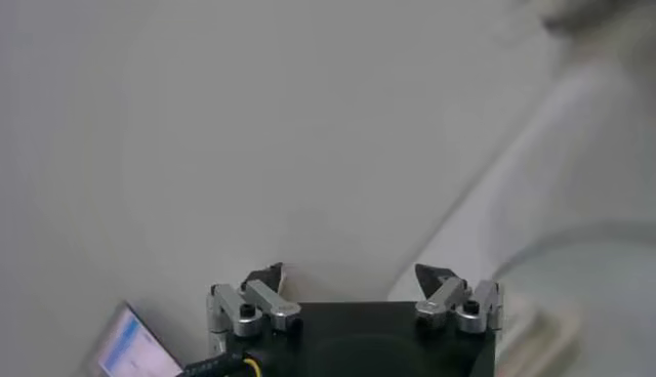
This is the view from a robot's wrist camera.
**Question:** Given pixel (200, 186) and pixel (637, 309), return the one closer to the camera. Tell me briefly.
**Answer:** Depth-wise, of pixel (200, 186) and pixel (637, 309), the nearer is pixel (637, 309).

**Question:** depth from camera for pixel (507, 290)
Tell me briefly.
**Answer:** Measured from the camera, pixel (507, 290) is 388 millimeters away.

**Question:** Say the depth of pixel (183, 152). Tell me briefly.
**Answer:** Looking through the camera, pixel (183, 152) is about 671 millimeters away.

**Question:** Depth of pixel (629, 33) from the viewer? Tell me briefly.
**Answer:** The camera sees pixel (629, 33) at a depth of 456 millimeters.

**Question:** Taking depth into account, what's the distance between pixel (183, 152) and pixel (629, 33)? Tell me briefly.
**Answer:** The distance from pixel (183, 152) to pixel (629, 33) is 747 millimeters.

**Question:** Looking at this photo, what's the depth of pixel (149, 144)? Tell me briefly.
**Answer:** The range from the camera to pixel (149, 144) is 674 millimeters.

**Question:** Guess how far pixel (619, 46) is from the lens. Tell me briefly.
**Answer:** The camera sees pixel (619, 46) at a depth of 471 millimeters.

